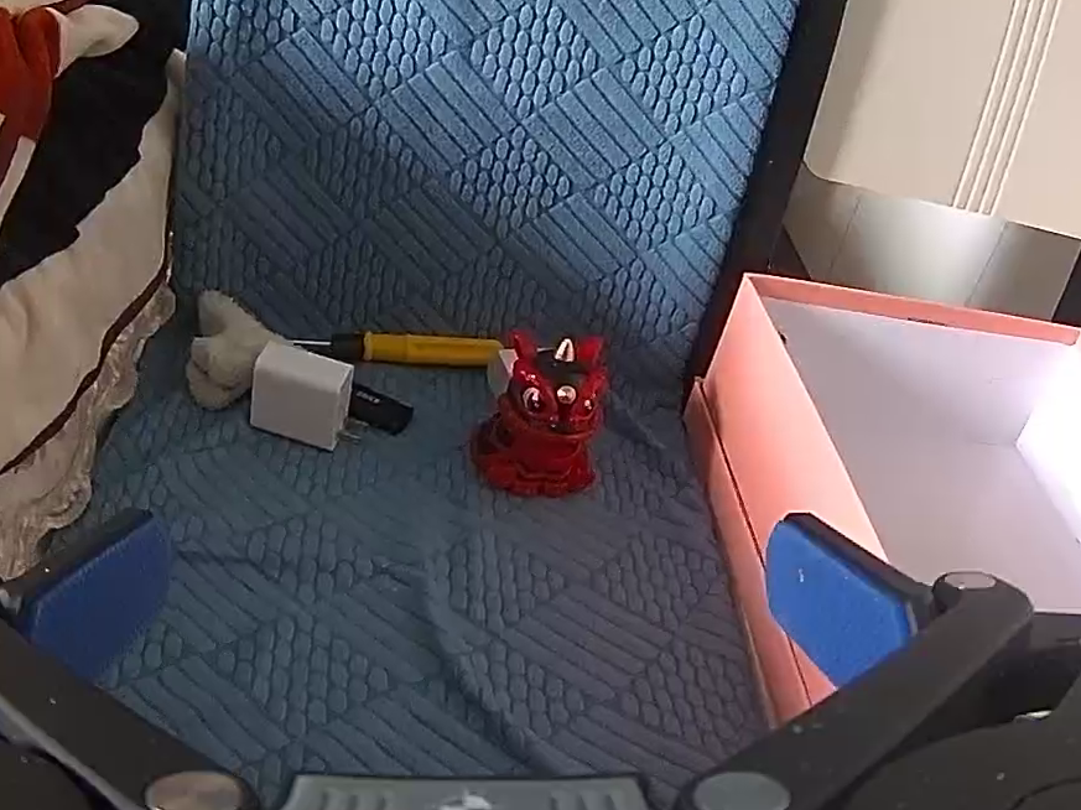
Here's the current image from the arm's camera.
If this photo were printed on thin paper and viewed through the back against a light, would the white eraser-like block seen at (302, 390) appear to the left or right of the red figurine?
Right
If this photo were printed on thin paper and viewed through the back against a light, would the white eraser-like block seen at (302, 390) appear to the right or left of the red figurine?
Right
